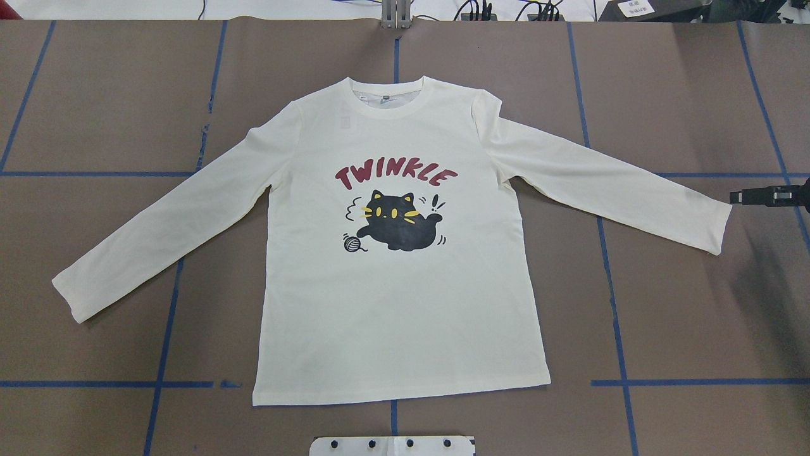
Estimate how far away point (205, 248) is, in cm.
84.0
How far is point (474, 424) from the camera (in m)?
0.737
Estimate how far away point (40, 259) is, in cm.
82.5
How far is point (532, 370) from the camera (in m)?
0.764
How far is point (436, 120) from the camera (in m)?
0.942
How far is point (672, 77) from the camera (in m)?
0.989
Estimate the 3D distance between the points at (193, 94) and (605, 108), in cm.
90.1
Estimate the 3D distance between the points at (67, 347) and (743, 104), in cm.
143.3
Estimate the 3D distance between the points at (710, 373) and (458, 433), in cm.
45.3
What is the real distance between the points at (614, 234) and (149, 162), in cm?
94.0
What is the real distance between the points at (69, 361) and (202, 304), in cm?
23.3
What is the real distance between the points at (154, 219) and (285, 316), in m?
0.328
